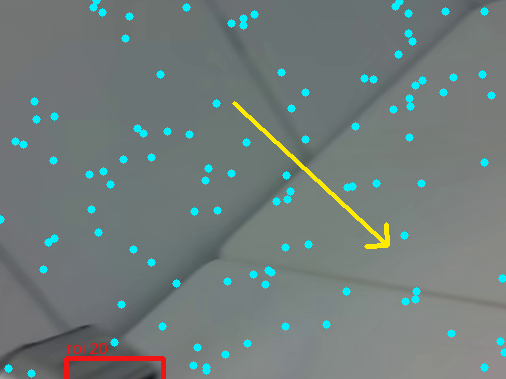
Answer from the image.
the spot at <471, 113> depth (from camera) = 83 centimeters
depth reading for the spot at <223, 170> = 90 centimeters
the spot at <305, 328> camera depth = 65 centimeters
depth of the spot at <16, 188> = 77 centimeters
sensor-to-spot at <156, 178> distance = 86 centimeters
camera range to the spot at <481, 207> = 66 centimeters
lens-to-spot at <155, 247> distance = 86 centimeters
